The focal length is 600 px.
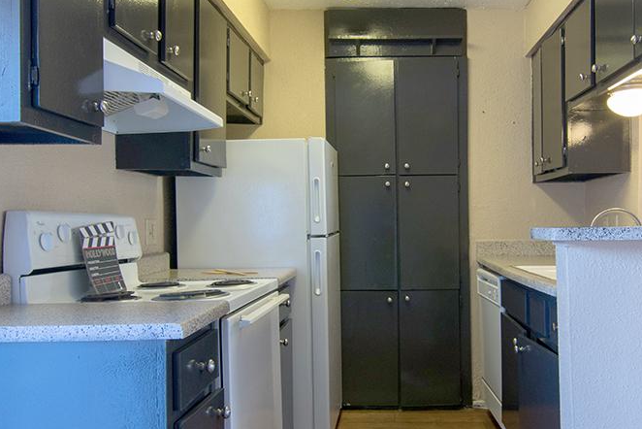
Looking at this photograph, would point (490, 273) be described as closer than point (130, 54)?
No

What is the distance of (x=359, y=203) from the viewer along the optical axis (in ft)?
12.6

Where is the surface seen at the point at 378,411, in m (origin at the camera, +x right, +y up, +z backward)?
(0.37, -1.26, -3.74)

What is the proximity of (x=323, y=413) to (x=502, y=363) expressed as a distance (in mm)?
977

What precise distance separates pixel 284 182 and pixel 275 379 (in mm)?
1099

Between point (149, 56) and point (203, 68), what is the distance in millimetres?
548

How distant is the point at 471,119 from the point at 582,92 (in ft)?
3.76

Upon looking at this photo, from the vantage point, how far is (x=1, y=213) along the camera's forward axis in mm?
1843

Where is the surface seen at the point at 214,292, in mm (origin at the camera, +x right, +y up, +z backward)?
(-357, -273, -2119)

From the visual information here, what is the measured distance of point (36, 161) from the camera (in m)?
2.02

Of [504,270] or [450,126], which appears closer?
[504,270]

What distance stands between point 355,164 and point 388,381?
4.63 feet

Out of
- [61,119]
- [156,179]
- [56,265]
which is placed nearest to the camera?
[61,119]

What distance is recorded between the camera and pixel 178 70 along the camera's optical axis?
2469mm

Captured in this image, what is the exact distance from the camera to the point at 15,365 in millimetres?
1405

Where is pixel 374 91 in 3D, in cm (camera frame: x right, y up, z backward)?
(36, 79, -391)

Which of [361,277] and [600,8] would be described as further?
[361,277]

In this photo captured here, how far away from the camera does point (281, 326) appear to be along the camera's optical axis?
284 centimetres

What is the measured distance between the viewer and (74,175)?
2.27m

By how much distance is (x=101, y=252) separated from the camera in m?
2.15

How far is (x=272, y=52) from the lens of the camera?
4.13 m

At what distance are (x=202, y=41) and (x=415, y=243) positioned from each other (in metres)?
1.81

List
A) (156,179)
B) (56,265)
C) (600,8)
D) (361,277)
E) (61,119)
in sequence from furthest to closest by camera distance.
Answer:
(361,277) > (156,179) > (600,8) > (56,265) > (61,119)
